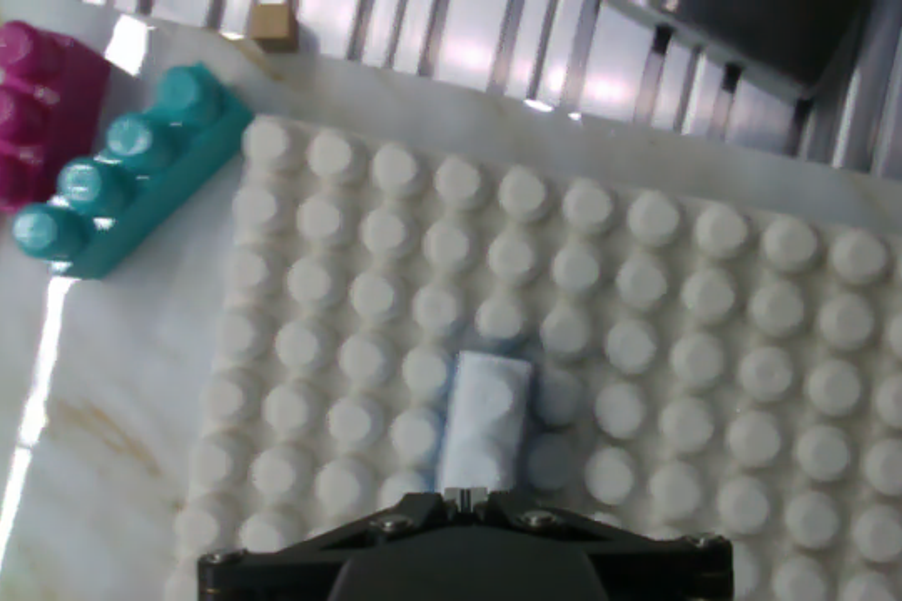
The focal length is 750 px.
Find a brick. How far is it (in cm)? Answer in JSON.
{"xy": [486, 423], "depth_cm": 34.3}
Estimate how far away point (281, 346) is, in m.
0.369
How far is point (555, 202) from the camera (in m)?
0.369
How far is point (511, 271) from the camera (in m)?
0.363
